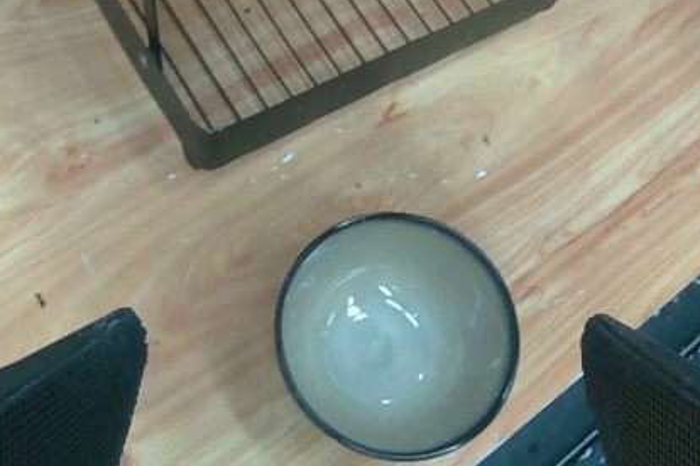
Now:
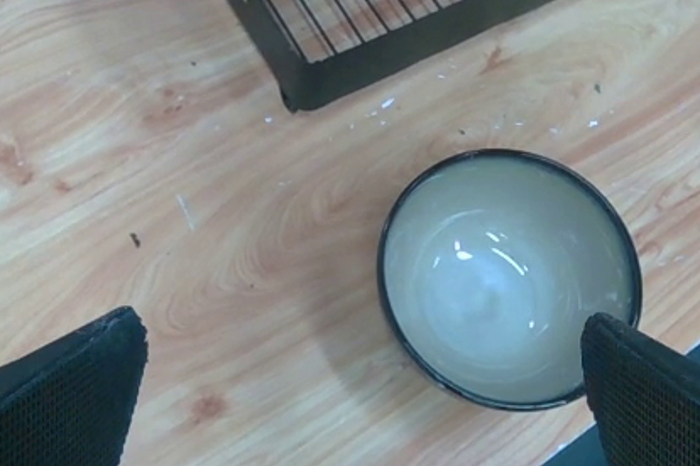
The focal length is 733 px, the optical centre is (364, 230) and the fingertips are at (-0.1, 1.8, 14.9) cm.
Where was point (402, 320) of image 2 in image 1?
[298, 375]
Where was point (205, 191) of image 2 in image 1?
[110, 250]
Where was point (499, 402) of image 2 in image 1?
[385, 453]
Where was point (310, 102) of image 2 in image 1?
[212, 162]
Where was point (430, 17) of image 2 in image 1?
[329, 82]
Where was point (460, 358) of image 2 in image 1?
[354, 408]
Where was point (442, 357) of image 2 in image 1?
[336, 407]
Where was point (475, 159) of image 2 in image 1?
[369, 222]
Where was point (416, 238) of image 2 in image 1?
[314, 294]
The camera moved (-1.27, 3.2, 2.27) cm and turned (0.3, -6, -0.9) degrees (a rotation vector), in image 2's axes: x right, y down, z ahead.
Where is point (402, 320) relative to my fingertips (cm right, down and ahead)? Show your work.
Match in image 1: (298, 375)
Lens distortion: small
Corrected for the turn = (298, 375) rotated by (-0.3, 6, 0.9) degrees = (373, 378)
Shift in y = 378 - 320 = 58 px
Pixels from centre = 378 - 230 = 148 px
Depth = (focal length * move down - pixels from centre * move ahead) / shift = (733 * 3.2 - 148 * 2.27) / 58 = (2345.6 - 335.96) / 58 = 2009.64 / 58 = 34.6 cm
Right of the camera = (x - centre x) * depth / focal length = (402 - 364) * 34.6 / 733 = 1.8 cm
Down from the camera = (y - centre y) * depth / focal length = (320 - 230) * 34.6 / 733 = 4.2 cm
Offset = (right, down, depth) - fingertips = (1.8, 4.2, 34.6) - (-0.1, 1.8, 14.9) = (1.9, 2.4, 19.7) cm
If I closed now, would that point be between the fingertips? no
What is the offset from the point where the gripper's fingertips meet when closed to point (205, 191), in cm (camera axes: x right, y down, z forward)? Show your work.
Match in image 1: (110, 250)
Lens distortion: small
Corrected for the turn = (110, 250) rotated by (-0.3, 6, 0.9) degrees = (193, 250)
Shift in y = 250 - 191 = 59 px
Pixels from centre = 250 - 230 = 20 px
Depth = (focal length * move down - pixels from centre * move ahead) / shift = (733 * 3.2 - 20 * 2.27) / 59 = (2345.6 - 45.4) / 59 = 2300.2 / 59 = 39.0 cm
Right of the camera = (x - centre x) * depth / focal length = (205 - 364) * 39.0 / 733 = -8.5 cm
Down from the camera = (y - centre y) * depth / focal length = (191 - 230) * 39.0 / 733 = -2.1 cm
Offset = (right, down, depth) - fingertips = (-8.5, -2.1, 39.0) - (-0.1, 1.8, 14.9) = (-8.4, -3.9, 24.1) cm
If I closed now, would that point be between the fingertips? no
